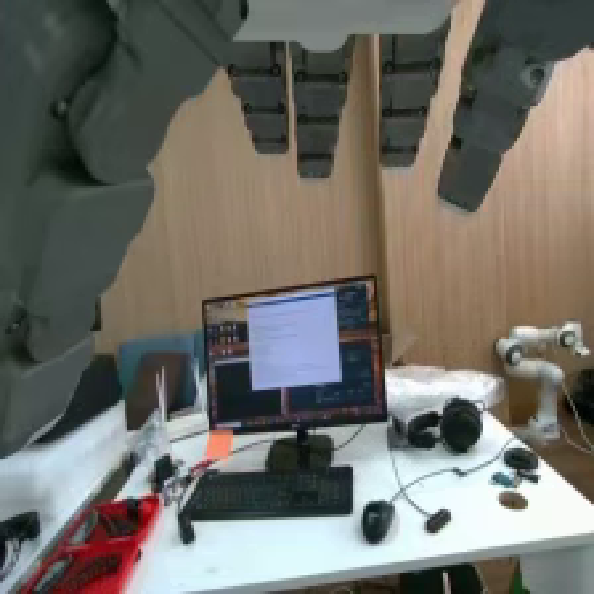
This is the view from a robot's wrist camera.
> How far is the black-framed monitor at (295,356) from where the picture was taken (mm)? Just the number.
1088
> When you look at this photo, can you tell me which of the two, the spot at (356,550) or the spot at (367,80), is positioned farther away from the camera that took it?
spot at (367,80)
> How much distance separates the camera from the spot at (428,536) (mm)? Just the number.
761
> The spot at (298,486) — depth (mm)? Just the number.
957
> Identify the one closer to the camera: the spot at (239,261) or the spot at (202,452).
spot at (202,452)
> Measure the spot at (356,550) to the black-framed monitor at (295,356), straight line. (Unit: mm) Just the number.
444
